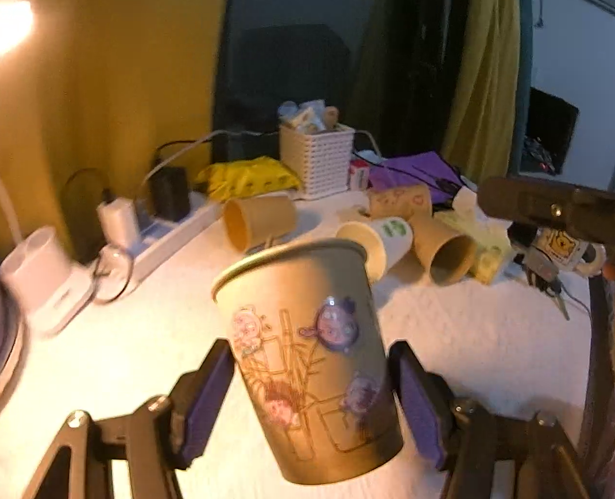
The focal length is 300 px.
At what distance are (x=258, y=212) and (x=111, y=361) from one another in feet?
0.758

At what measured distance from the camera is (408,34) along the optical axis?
2.679 feet

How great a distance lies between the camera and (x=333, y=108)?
44.7 centimetres

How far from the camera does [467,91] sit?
32.30 inches

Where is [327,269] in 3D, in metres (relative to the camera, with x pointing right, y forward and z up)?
(0.007, 0.097, -0.006)

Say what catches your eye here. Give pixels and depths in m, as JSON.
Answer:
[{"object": "printed cup", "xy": [307, 360], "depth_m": 0.087}, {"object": "power strip", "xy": [166, 244], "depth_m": 0.344}, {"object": "woven basket", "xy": [317, 160], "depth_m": 0.454}, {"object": "white table", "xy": [481, 336], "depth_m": 0.274}]

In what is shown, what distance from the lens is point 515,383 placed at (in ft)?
0.733

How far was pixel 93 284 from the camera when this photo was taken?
0.289 m

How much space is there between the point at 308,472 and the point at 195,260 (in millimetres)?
311

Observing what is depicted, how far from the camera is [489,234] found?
0.354m

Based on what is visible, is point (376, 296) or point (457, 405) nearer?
point (457, 405)

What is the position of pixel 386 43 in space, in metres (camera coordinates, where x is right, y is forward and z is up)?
(0.285, 0.872, 0.762)

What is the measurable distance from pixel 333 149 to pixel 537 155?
1.456 m

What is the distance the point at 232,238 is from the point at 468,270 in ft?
1.034

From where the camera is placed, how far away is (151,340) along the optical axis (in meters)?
0.247

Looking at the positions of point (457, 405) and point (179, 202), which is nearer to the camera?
point (457, 405)

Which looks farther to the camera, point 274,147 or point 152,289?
point 274,147

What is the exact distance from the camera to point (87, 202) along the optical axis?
0.295 meters
